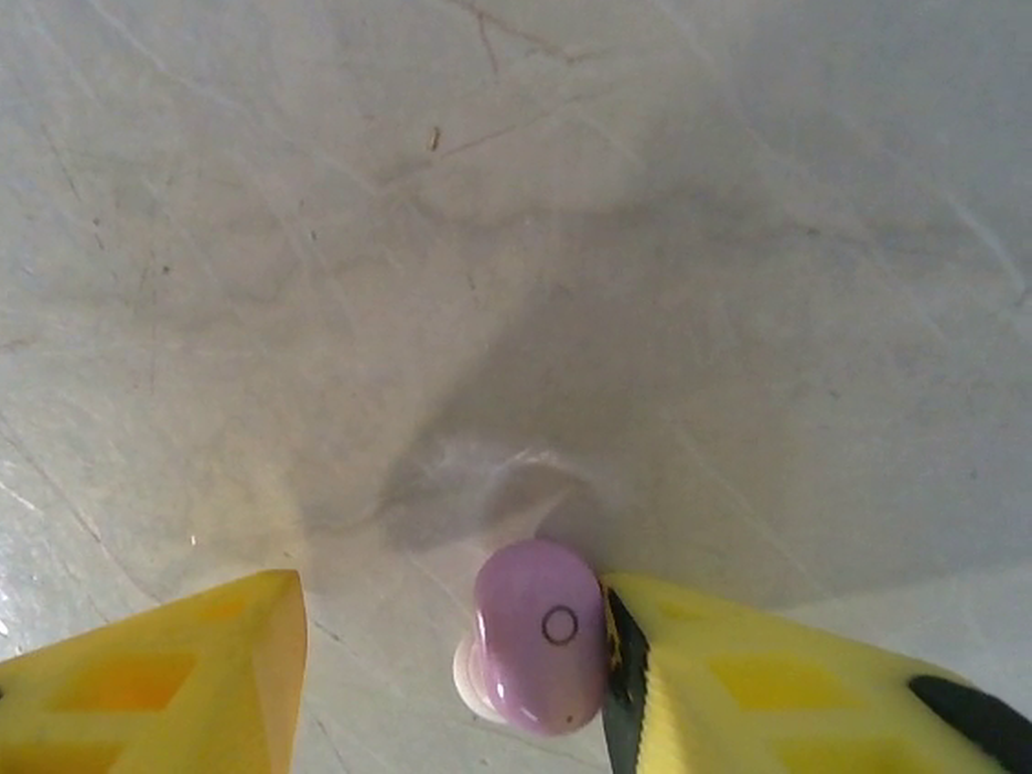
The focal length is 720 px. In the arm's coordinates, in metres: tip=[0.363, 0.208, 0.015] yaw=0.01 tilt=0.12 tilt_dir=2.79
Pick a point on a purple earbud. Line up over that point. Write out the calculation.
Purple earbud: at (538, 634)
Spot straight below the gripper: (451, 592)
Gap right in the image ≈ 0.012 m
Gap up in the image ≈ 0.003 m
Image right, in the arm's axes = (cos(yaw), sin(yaw)) = (cos(0.01), sin(0.01)) = (1.000, 0.010)
Image up, in the arm's axes = (-sin(yaw), cos(yaw)) = (-0.010, 1.000)
Move = gap right · image right + gap up · image up = 0.012 · (1.000, 0.010) + 0.003 · (-0.010, 1.000) = (0.012, 0.003) m
Goal = tip + move = (0.363, 0.208) + (0.012, 0.003) = (0.375, 0.211) m
Distance to move = √(0.012² + 0.003²) = 0.012 m
Lined up before moving (within 0.02 m)? 0.012 < 0.02, so yes
